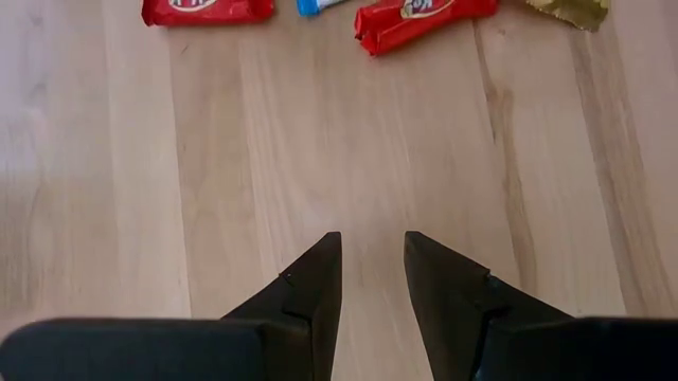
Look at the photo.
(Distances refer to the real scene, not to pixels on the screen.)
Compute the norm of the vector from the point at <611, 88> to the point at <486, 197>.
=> ~86 mm.
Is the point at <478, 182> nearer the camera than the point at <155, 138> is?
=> Yes.
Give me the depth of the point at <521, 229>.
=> ~179 mm.
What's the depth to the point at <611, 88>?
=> ~179 mm.
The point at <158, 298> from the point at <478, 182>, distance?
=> ~198 mm.
